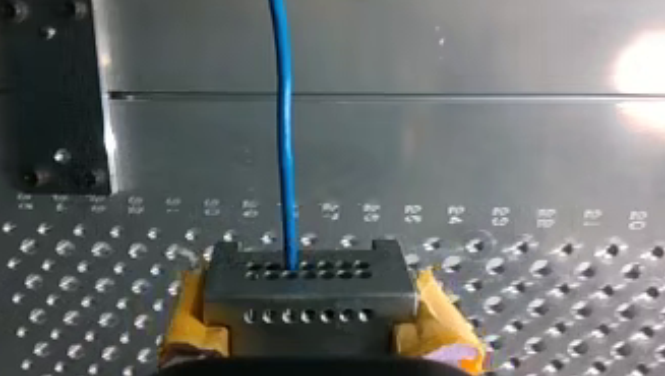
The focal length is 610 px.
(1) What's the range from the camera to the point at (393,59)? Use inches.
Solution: 11.1
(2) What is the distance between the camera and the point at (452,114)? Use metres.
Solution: 0.284
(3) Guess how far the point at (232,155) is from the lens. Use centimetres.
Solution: 29.7
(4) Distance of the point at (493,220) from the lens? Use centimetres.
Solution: 29.3
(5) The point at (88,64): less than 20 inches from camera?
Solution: Yes.
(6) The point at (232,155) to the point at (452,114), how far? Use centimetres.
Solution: 10.5
